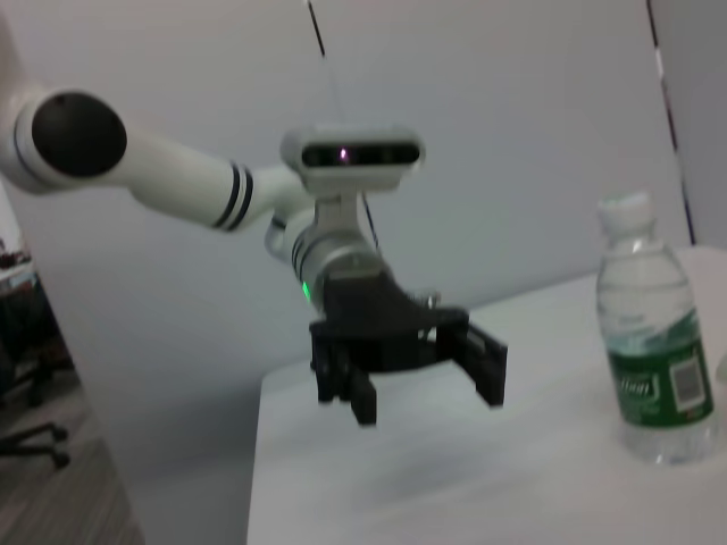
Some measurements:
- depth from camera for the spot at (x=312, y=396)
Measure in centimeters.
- ~75.3 centimeters
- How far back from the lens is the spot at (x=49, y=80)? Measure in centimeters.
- ~79.6 centimeters
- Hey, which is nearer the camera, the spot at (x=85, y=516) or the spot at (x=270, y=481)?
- the spot at (x=270, y=481)
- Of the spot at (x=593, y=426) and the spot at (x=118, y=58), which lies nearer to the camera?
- the spot at (x=593, y=426)
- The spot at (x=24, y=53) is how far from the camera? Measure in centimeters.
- ~78.4 centimeters
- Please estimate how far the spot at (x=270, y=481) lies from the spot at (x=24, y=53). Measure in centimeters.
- ~56.1 centimeters
